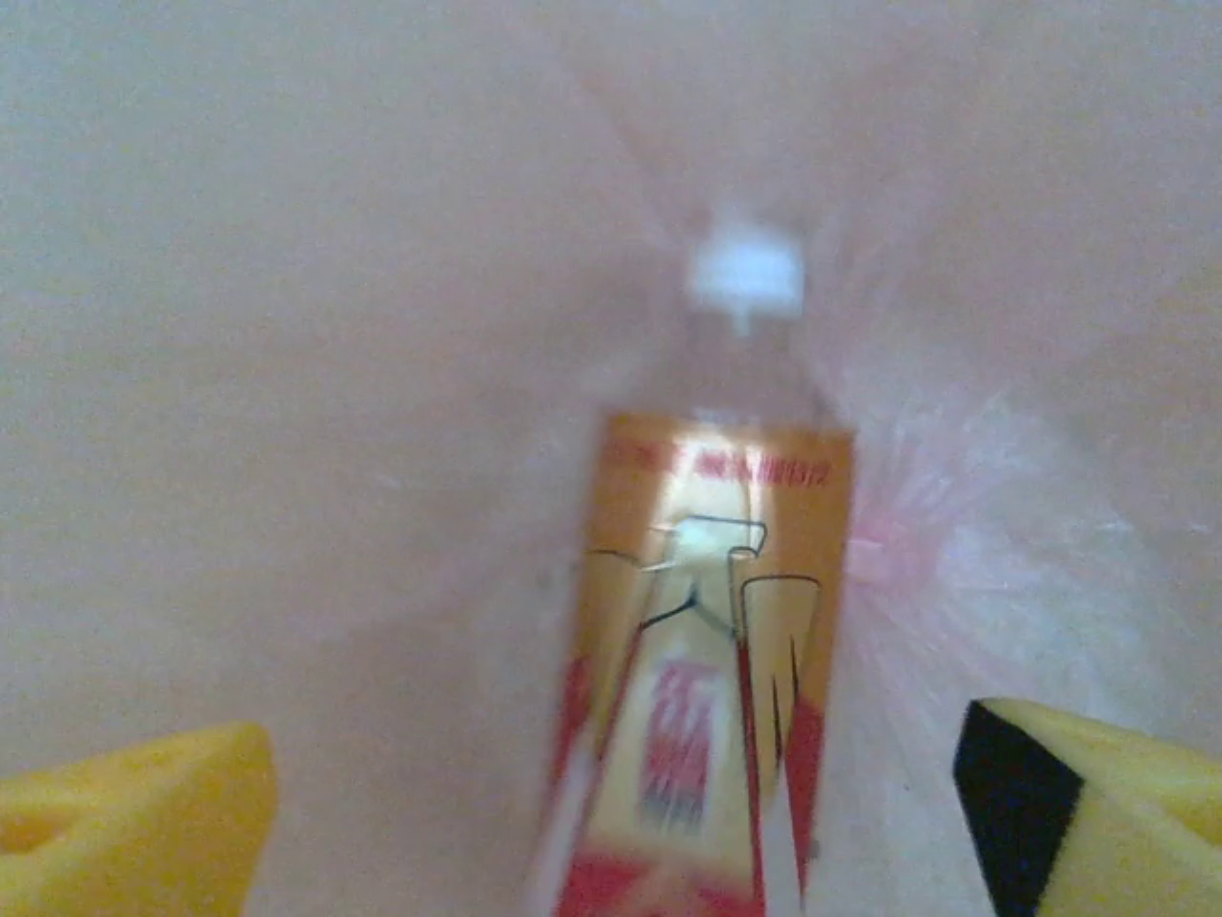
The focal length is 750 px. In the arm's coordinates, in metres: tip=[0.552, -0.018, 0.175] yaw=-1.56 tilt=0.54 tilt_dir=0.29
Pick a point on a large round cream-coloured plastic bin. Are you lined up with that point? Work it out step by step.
Large round cream-coloured plastic bin: at (325, 247)
Going straight down, the gripper lands at: (674, 632)
Offset right in the image ≈ -0.137 m
Offset up in the image ≈ 0.130 m
Image right, in the arm's axes = (cos(yaw), sin(yaw)) = (cos(-1.56), sin(-1.56)) = (0.011, -1.000)
Image up, in the arm's axes = (-sin(yaw), cos(yaw)) = (1.000, 0.011)
Move = offset right · image right + offset up · image up = -0.137 · (0.011, -1.000) + 0.130 · (1.000, 0.011) = (0.128, 0.138) m
Goal = tip + move = (0.552, -0.018) + (0.128, 0.138) = (0.680, 0.120) m
Length of the move = √(0.128² + 0.138²) = 0.188 m
Lined up (within 0.02 m)? 0.188 ≥ 0.02, so no
